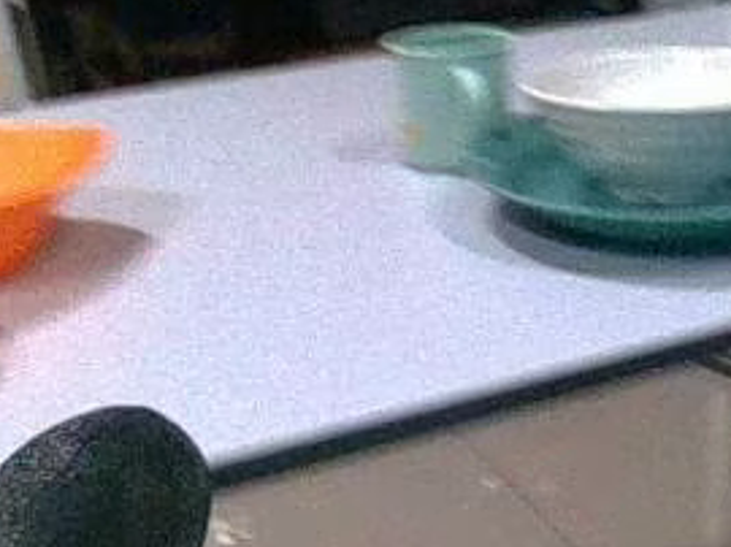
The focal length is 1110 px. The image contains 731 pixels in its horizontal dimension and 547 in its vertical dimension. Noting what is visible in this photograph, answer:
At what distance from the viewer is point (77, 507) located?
0.08 metres

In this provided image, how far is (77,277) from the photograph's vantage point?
22.48 inches

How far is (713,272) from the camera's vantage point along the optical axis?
19.62 inches

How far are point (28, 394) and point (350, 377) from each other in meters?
0.13

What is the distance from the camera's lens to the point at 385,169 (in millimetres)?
697

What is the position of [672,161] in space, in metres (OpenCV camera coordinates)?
(0.152, -0.055, 0.544)

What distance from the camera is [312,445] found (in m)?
0.40

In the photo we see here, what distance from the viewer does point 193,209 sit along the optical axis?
0.65m

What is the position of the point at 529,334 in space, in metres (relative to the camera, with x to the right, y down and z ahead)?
(0.069, 0.026, 0.460)

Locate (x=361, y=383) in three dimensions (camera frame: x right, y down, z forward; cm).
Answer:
(-0.1, 4.4, 43.7)

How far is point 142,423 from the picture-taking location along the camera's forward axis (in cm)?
9.4

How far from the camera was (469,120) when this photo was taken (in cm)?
67.1

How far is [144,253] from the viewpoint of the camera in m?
0.60
